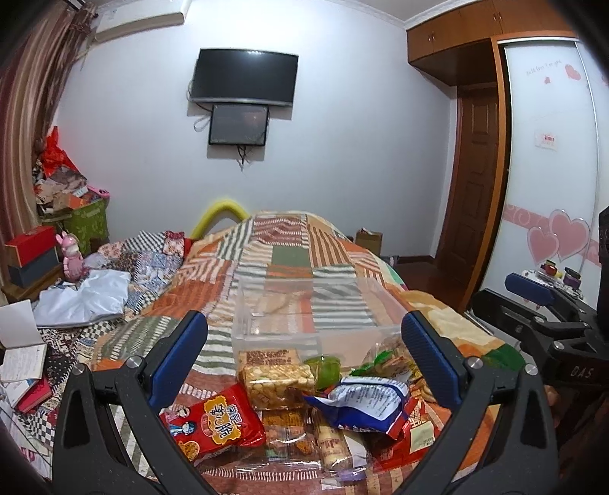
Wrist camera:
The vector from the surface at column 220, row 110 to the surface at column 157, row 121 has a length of 1.6 feet.
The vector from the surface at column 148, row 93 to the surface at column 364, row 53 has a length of 5.8 feet.
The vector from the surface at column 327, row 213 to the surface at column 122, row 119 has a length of 6.0 feet.
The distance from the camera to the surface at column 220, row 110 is 4.3 feet.
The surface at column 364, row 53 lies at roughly 4.8 feet from the camera.
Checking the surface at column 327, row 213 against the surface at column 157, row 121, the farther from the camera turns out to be the surface at column 327, row 213.
